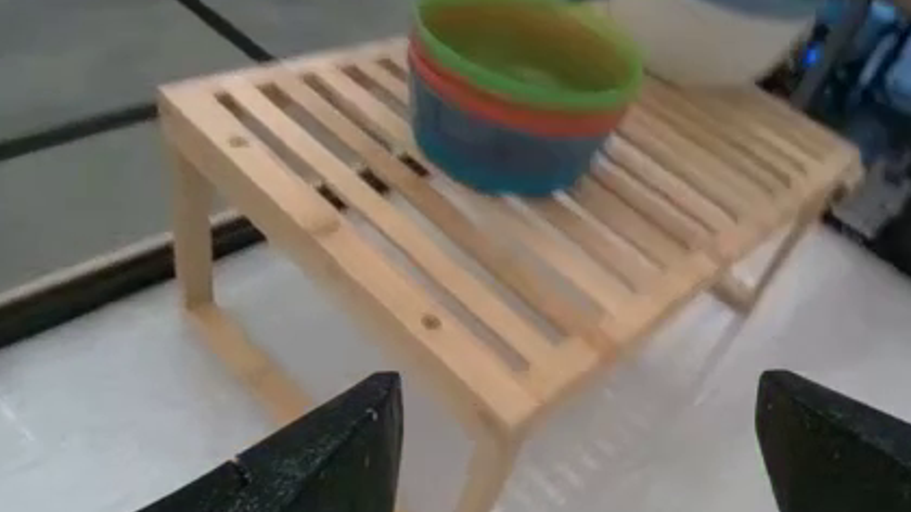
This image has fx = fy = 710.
Q1. Fingertips: closer than 20 in to the lime green bowl at (504,35)?
A1. yes

Q2. Fingertips: closer than 25 in to the white bowl at (712,46)?
A2. yes

